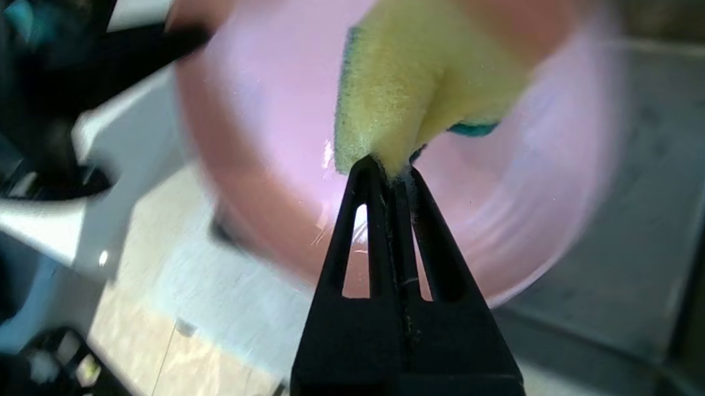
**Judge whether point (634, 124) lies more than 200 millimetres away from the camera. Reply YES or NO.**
YES

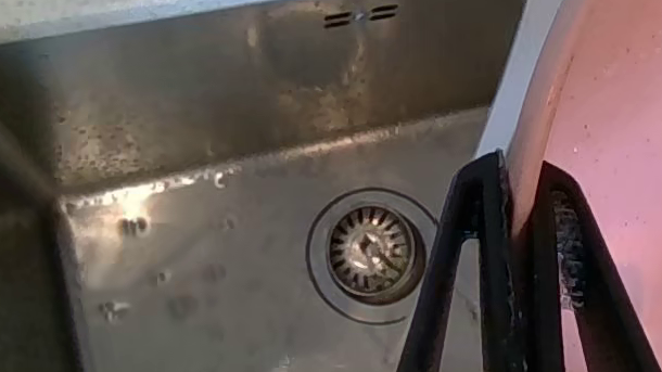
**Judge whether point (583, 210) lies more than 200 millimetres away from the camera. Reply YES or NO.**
NO

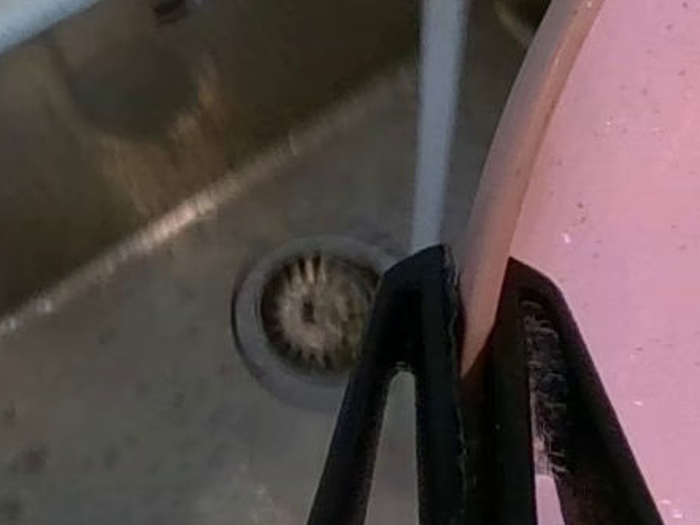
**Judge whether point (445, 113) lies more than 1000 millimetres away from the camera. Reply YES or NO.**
NO

